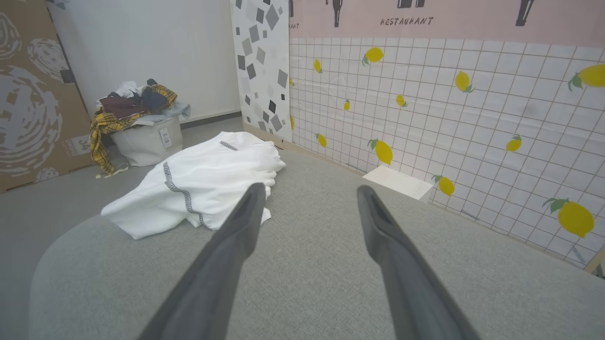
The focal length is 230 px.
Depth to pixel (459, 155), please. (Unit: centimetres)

75.7

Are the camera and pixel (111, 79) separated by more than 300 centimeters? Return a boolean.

false

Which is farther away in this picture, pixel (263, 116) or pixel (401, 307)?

pixel (263, 116)

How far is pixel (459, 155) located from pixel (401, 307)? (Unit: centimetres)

85.2

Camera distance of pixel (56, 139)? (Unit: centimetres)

118.9

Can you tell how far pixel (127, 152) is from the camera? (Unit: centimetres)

128.9

